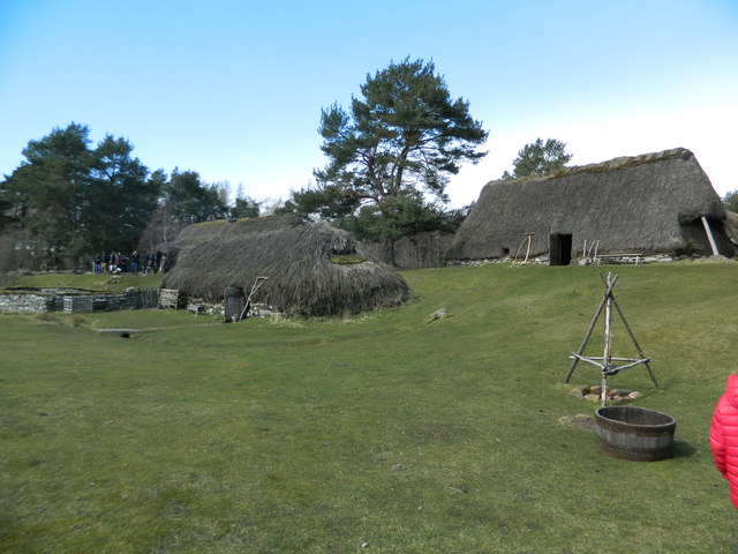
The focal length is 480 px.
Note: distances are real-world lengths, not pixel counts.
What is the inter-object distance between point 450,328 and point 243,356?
6538 mm

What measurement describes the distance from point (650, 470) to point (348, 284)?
1435 cm

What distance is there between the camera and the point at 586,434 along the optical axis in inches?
252

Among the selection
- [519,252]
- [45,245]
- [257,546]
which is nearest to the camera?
[257,546]

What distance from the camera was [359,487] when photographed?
4.62 metres

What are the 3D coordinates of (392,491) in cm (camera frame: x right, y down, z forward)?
(23, 206, 458)

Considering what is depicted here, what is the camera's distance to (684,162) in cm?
2381

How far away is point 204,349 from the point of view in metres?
14.2

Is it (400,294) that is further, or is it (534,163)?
(534,163)

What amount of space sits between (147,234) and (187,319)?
118 ft

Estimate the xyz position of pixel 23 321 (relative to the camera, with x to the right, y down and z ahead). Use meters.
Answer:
(-14.65, 1.88, 20.17)

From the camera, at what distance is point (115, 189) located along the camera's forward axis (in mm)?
48031

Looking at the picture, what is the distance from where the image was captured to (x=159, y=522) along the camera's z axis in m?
3.81

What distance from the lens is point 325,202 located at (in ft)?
115

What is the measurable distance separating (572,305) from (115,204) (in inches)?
1849

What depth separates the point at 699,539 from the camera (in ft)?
12.5

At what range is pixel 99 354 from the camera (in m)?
11.9

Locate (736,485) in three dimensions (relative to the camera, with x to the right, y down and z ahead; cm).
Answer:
(215, 122, 278)

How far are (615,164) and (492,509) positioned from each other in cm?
2682

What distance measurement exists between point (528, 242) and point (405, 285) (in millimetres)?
9745

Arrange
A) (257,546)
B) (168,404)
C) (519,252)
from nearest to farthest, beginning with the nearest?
(257,546), (168,404), (519,252)

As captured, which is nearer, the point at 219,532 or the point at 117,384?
the point at 219,532
